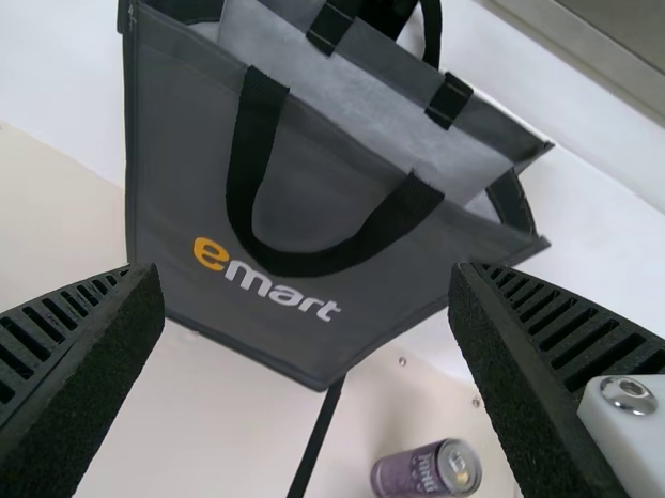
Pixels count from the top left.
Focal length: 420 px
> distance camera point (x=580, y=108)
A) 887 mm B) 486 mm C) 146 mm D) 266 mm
B
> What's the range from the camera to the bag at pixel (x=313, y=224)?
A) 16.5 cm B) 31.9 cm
B
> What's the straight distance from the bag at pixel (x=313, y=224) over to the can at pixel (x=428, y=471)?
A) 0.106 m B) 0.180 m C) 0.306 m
C
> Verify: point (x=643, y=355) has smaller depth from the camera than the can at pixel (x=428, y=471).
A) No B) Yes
B
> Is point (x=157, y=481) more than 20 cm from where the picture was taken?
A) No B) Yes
B
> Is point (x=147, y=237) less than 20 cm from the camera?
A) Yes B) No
B
